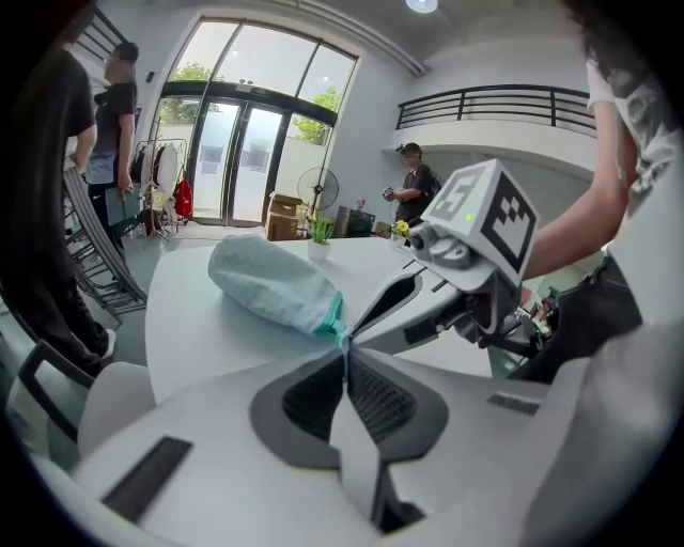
<question>The pouch at x=271, y=283 is less than 0.38 m from camera, true? Return a boolean.</question>
<answer>true</answer>
<question>Estimate, in the real 3D scene, the distance from point x=243, y=135 to the pouch at x=271, y=283.</question>
<answer>~3.56 m</answer>
<question>Compare the depth of point x=434, y=272 and point x=243, y=135. Which is farther?</question>
<answer>point x=243, y=135</answer>
<question>Is point x=348, y=408 more in the foreground than point x=331, y=194? Return a boolean.</question>
<answer>true</answer>
<question>quick q: point x=357, y=213 under 2 m from the cam? Return a boolean.</question>
<answer>false</answer>
